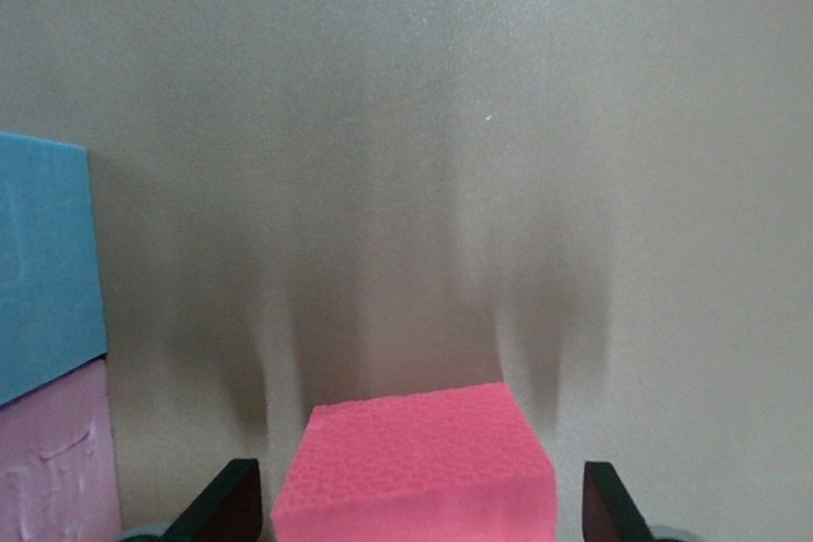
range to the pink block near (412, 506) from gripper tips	2.2 in
